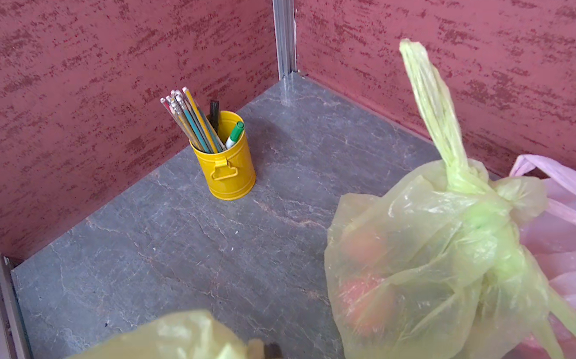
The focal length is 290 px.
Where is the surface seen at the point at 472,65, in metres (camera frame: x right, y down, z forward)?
(0.270, -0.155, 0.479)

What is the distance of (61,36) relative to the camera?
1.339 ft

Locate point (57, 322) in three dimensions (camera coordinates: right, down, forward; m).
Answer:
(-0.359, 0.207, 0.405)

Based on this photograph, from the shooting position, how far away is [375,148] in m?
0.578

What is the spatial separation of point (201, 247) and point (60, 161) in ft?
0.973

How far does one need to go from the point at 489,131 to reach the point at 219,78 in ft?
1.689

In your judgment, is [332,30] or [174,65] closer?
[174,65]

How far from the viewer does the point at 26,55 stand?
38.8cm

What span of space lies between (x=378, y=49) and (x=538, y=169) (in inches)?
12.51

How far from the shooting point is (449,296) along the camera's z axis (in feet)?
0.887

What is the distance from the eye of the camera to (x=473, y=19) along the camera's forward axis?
443 millimetres

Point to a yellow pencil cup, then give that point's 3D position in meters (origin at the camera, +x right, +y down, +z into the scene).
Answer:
(226, 161), at (-0.097, -0.026, 0.444)

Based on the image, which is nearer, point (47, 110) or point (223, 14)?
point (47, 110)

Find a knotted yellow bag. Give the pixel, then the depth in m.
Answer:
[431,282], 0.273 m

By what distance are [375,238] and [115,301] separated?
396mm

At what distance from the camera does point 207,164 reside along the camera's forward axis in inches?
17.77

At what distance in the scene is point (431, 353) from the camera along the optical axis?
0.901 feet

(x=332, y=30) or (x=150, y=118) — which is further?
(x=332, y=30)

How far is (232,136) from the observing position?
469mm
